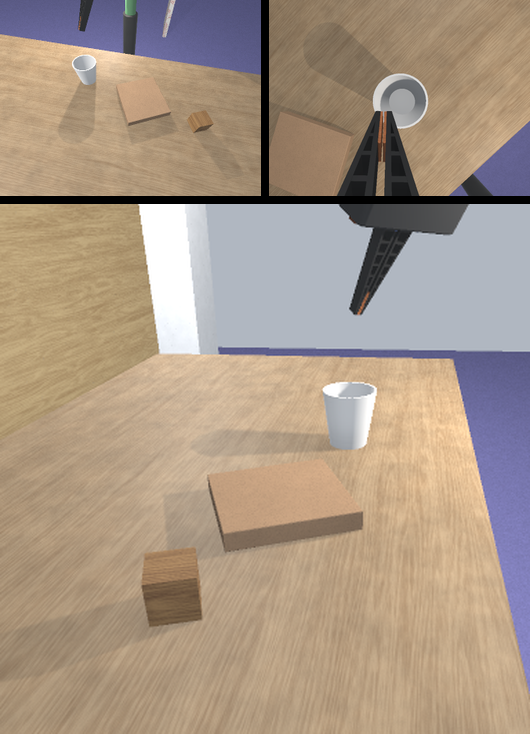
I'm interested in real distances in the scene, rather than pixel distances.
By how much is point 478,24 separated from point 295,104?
0.420 metres

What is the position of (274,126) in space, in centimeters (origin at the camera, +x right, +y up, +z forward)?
(-28.7, -6.5, 35.0)

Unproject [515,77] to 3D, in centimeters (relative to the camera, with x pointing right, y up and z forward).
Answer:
(21.5, 3.9, 32.8)

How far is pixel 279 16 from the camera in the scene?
358mm

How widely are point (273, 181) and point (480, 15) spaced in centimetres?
53.9

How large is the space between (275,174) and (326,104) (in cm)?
17.8

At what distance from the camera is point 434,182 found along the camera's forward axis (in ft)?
1.078

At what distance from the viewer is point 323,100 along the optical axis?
1.134ft

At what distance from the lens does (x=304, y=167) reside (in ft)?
1.040

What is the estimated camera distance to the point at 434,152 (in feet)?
1.085

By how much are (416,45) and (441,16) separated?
7.6cm

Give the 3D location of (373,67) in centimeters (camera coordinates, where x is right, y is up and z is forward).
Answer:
(-5.6, 6.5, 34.3)

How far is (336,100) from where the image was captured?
344 mm

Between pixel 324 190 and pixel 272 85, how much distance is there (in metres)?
0.263

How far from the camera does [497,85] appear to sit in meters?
0.329

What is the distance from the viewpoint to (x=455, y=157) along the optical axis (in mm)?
328

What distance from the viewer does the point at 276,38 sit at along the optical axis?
35.7 centimetres

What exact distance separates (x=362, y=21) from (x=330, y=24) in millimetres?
73
